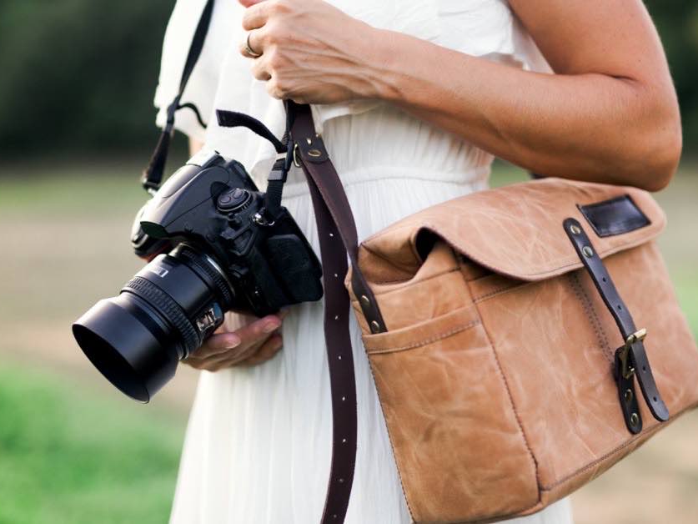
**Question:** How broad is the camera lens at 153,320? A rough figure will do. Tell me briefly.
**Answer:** Probably around 62mm.

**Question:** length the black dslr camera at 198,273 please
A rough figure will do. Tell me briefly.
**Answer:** It measures roughly 187mm.

